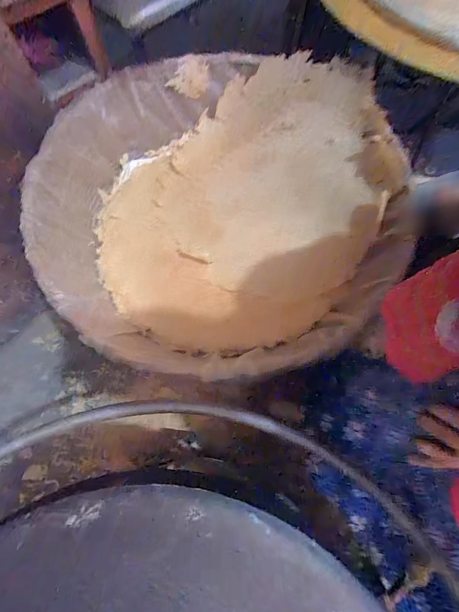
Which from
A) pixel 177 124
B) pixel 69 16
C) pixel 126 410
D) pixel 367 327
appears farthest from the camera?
pixel 177 124

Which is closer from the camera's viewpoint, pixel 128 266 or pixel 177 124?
pixel 128 266

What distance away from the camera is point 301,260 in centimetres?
69.8

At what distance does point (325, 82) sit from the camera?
27.43 inches

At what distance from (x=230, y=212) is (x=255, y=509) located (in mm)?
633

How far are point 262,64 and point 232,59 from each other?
7.6 cm

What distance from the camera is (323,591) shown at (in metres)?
0.305

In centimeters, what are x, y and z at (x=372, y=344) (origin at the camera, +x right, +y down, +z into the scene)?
(22.2, 6.0, 45.4)

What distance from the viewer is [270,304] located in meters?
0.644

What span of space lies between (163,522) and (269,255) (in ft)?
1.866

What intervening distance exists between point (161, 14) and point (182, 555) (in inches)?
36.21

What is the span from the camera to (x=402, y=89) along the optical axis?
649 mm

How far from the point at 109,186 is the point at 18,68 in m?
0.277

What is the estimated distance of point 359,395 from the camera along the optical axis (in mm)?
420

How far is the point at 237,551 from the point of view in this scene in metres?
0.316

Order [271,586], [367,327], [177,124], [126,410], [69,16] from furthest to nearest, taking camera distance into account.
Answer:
[177,124]
[69,16]
[367,327]
[126,410]
[271,586]

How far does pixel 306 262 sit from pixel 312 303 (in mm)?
111

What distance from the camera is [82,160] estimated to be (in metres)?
0.698

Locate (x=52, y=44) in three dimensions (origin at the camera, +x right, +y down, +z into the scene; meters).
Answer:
(-0.374, -0.553, 0.619)

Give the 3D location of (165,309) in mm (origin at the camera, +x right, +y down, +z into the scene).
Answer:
(-142, 8, 649)

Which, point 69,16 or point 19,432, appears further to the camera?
point 19,432

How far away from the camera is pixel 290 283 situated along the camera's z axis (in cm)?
68.1
